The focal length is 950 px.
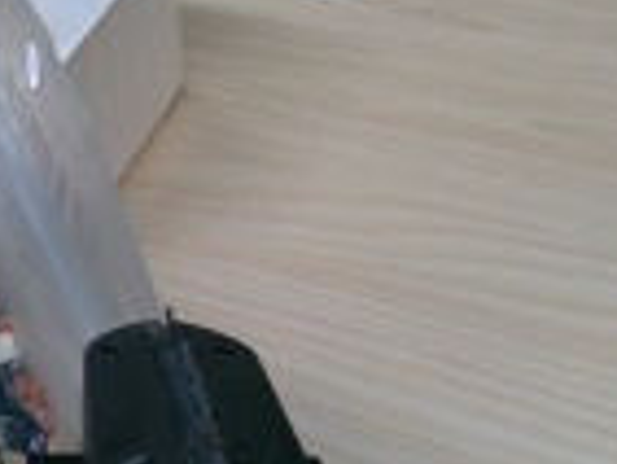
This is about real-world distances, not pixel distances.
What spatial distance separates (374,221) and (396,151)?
0.040 meters

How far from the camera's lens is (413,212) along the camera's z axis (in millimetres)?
400

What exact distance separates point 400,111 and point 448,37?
5.3 cm

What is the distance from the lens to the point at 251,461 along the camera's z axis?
0.081 meters

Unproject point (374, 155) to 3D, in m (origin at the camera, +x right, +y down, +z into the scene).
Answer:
(0.025, -0.031, 0.424)

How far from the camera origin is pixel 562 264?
14.98 inches

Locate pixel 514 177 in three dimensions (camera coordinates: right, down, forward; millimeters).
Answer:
(77, -20, 410)

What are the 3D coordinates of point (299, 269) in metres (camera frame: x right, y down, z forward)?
(-0.005, 0.015, 0.383)

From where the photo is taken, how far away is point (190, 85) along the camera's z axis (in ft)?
1.527

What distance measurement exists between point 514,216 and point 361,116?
0.275 feet

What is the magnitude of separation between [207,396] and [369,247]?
29.8cm

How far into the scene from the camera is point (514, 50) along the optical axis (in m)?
0.462

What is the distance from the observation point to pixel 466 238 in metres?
0.390

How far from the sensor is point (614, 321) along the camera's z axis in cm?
36.2

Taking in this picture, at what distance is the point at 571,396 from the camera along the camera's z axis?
342mm

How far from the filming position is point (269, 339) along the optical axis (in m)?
0.360

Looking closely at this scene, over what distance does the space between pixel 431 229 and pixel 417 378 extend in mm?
70
